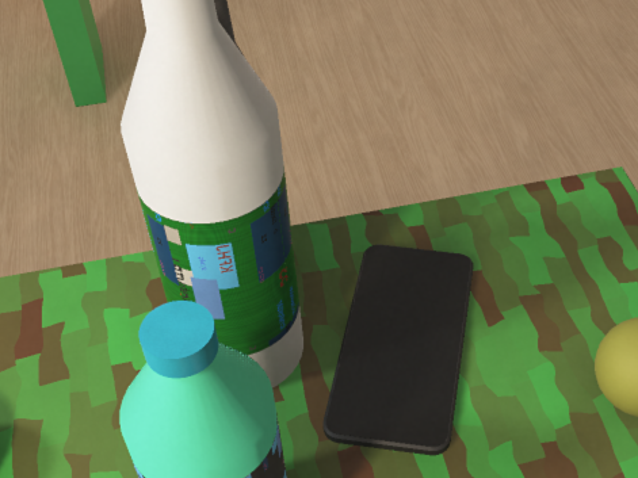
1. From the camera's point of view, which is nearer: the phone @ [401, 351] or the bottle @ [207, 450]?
the bottle
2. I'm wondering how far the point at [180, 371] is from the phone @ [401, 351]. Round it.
9 in
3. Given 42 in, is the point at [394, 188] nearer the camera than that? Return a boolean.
false
